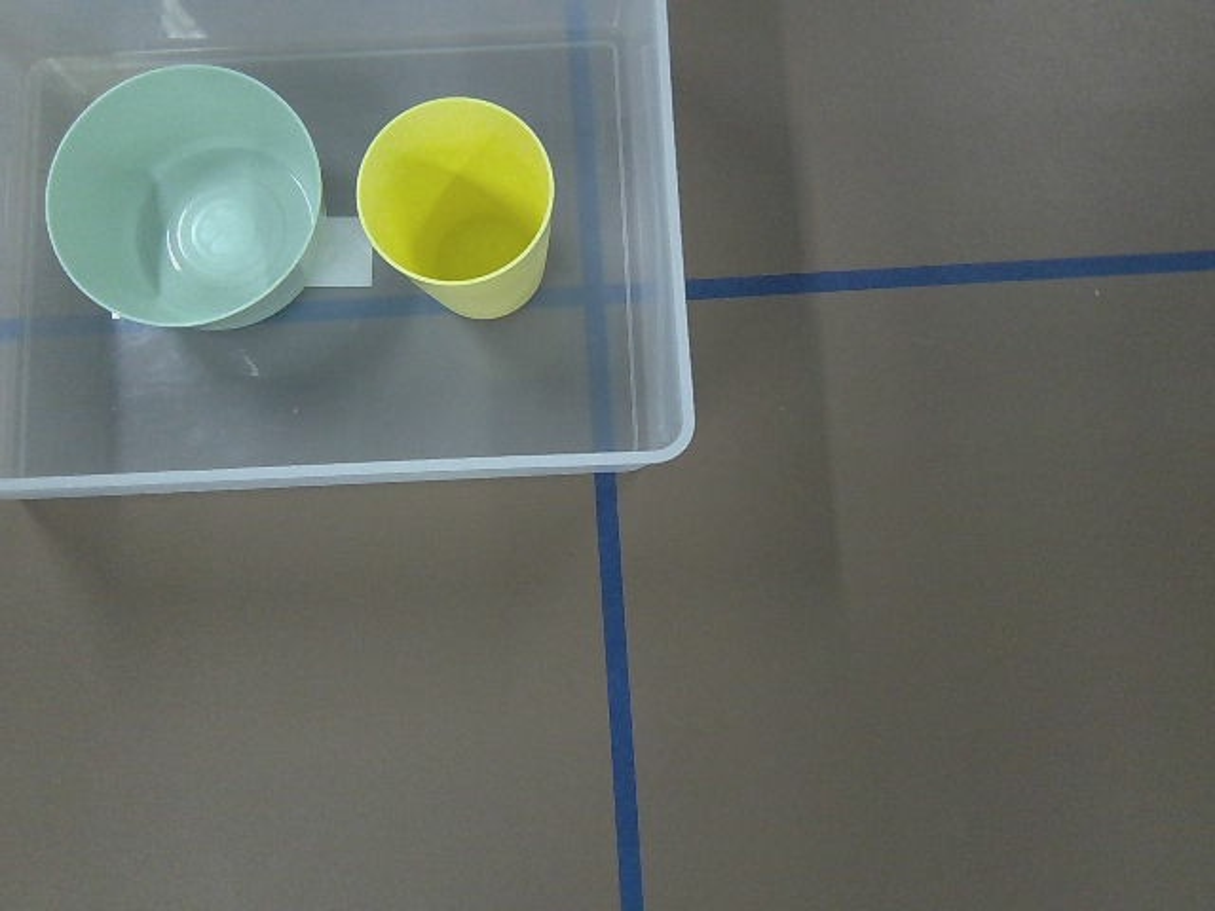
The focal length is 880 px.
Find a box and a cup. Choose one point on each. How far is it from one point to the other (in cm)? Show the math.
Box: pixel (365, 384), depth ≈ 41.8 cm
Cup: pixel (458, 190), depth ≈ 40.3 cm
Gap across the image ≈ 9.9 cm
Depth gap = 41.8 - 40.3 = 1.5 cm
Distance = sqrt(gap across the image^2 + depth gap^2) = sqrt(9.9^2 + 1.5^2) = 10.0 cm
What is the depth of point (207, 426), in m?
0.414
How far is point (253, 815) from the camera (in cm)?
39.3
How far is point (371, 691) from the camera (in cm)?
40.0
